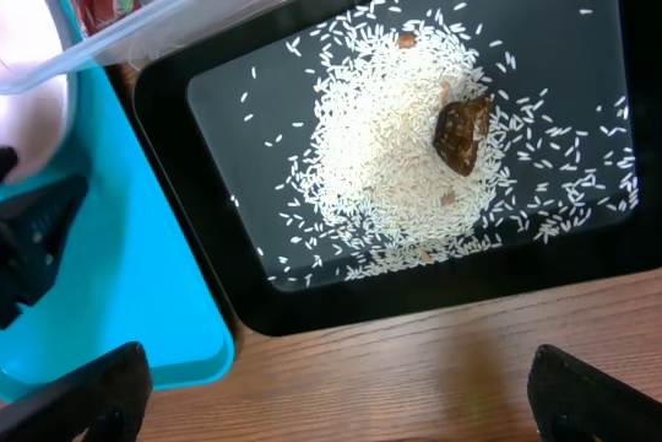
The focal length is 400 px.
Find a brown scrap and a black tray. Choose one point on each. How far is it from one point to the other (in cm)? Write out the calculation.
Brown scrap: pixel (465, 117), depth ≈ 21.1 cm
Black tray: pixel (625, 247), depth ≈ 23.4 cm
Difference in the image plane ≈ 12.5 cm
Depth difference = 23.4 - 21.1 = 2.3 cm
Total distance = √(difference in the image plane² + depth difference²) = √(12.5² + 2.3²) = 12.7 cm
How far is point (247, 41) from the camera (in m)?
0.233
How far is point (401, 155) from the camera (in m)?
0.240
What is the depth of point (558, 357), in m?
0.084
